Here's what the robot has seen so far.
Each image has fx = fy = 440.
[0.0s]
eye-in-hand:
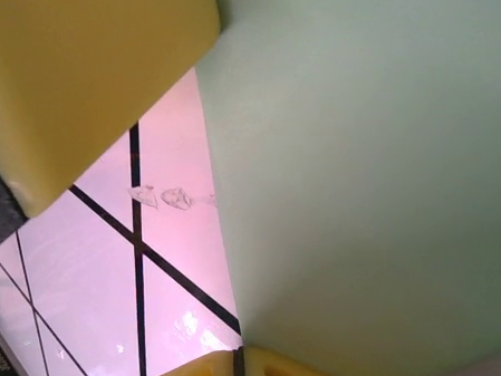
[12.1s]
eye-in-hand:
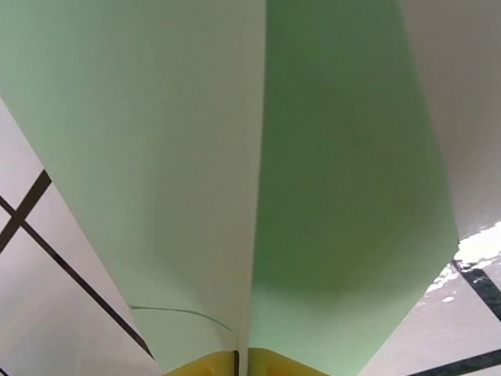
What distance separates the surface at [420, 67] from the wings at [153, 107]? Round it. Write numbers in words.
Six centimetres
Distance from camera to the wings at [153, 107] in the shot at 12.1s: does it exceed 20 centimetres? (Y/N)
N
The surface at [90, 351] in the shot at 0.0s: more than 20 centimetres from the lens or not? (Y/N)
N
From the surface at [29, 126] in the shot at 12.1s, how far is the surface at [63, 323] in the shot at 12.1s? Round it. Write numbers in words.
Eight centimetres
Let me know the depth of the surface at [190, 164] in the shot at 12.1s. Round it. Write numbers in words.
Ten centimetres
